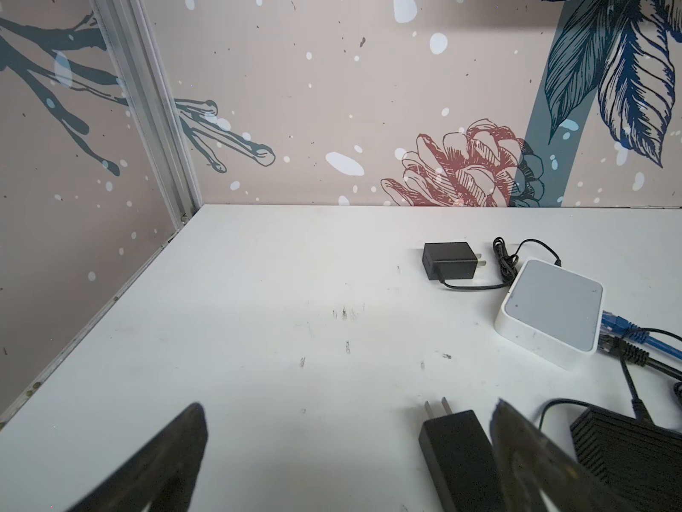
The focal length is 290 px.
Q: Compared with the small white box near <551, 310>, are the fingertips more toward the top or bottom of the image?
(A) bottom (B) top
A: (A) bottom
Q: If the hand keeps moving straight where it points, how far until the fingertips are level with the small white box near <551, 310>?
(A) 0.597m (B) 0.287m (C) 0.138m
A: (C) 0.138m
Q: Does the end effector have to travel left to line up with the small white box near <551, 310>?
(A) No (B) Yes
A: (A) No
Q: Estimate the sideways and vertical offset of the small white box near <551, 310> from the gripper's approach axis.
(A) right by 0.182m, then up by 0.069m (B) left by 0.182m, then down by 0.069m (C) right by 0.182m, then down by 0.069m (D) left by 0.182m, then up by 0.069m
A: (C) right by 0.182m, then down by 0.069m
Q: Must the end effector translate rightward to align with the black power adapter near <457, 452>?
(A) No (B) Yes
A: (B) Yes
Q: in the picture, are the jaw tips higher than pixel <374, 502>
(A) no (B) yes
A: (B) yes
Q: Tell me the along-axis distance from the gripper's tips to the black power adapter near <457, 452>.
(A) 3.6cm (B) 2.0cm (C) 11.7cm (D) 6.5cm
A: (A) 3.6cm
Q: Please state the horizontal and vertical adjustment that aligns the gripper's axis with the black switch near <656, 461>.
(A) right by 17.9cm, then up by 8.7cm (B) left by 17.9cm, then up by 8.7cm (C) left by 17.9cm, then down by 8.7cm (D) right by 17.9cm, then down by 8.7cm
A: (D) right by 17.9cm, then down by 8.7cm
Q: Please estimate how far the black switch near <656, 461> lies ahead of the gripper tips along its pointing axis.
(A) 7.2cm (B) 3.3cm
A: (B) 3.3cm
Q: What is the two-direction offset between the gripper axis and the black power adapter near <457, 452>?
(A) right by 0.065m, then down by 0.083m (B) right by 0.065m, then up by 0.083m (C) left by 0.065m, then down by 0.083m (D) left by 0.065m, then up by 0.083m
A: (A) right by 0.065m, then down by 0.083m
